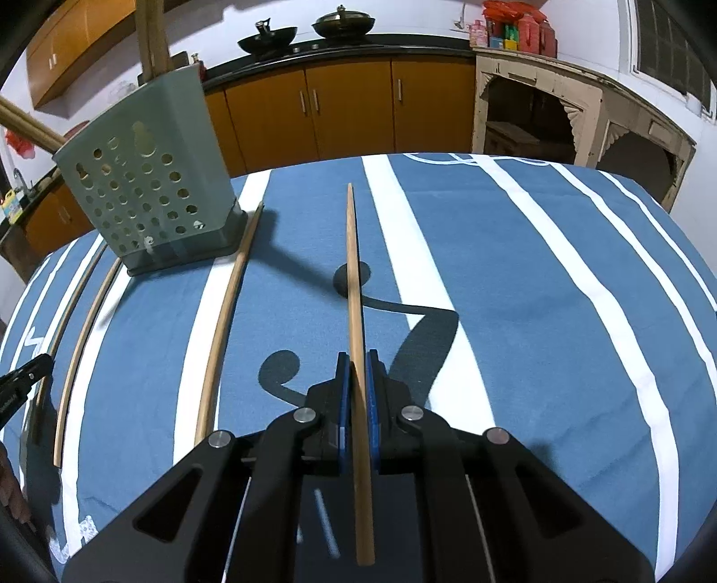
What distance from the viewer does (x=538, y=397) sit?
11.0cm

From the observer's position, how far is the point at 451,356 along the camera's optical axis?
0.432ft

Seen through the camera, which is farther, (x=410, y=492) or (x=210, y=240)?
(x=210, y=240)

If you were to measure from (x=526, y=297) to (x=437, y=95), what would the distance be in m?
1.311

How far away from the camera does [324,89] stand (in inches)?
39.07

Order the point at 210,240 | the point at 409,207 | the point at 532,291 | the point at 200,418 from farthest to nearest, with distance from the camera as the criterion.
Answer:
the point at 409,207, the point at 210,240, the point at 532,291, the point at 200,418

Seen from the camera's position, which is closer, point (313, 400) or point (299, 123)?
point (313, 400)

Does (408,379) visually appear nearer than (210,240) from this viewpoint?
Yes

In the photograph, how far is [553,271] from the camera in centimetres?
16.3

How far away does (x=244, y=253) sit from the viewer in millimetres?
194

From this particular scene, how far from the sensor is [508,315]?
0.144 metres

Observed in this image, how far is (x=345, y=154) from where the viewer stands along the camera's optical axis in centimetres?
126.7

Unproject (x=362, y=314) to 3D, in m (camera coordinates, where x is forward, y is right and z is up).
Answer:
(0.152, 0.002, -0.013)

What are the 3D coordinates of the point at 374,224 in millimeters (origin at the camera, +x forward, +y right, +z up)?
(207, 12, 51)

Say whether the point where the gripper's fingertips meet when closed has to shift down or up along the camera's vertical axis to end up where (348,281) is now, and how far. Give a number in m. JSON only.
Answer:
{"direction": "up", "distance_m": 0.042}

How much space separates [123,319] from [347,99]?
126.1 centimetres

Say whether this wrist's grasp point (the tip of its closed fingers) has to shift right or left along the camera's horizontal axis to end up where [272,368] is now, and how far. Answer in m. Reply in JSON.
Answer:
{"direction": "left", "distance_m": 0.046}

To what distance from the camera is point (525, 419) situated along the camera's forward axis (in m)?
0.104

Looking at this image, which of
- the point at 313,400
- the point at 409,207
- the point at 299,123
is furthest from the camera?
the point at 299,123

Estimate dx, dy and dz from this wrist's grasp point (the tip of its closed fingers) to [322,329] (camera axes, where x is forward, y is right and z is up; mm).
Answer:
(20, -21, 16)

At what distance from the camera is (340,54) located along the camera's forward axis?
86.6 centimetres

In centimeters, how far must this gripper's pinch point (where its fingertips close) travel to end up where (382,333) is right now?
2.4

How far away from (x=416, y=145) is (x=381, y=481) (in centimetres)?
144.9

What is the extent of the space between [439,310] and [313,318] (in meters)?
0.072

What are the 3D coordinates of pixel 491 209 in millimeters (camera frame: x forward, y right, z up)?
(214, 116, 71)

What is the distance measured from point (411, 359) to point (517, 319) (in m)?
0.069

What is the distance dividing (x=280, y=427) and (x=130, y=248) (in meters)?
0.222
